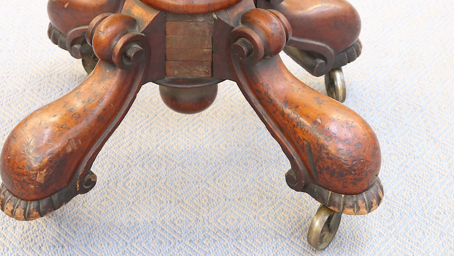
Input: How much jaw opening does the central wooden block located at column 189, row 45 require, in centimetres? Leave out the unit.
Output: 7.4
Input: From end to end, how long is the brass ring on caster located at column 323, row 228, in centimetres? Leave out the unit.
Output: 6.5
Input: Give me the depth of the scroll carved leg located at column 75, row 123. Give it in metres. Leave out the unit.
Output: 1.597
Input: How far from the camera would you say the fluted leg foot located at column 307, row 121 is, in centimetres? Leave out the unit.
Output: 158.6
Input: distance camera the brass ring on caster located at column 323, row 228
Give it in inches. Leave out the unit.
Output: 64.0
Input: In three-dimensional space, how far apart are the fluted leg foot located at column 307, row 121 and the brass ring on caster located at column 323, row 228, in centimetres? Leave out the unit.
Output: 17.5
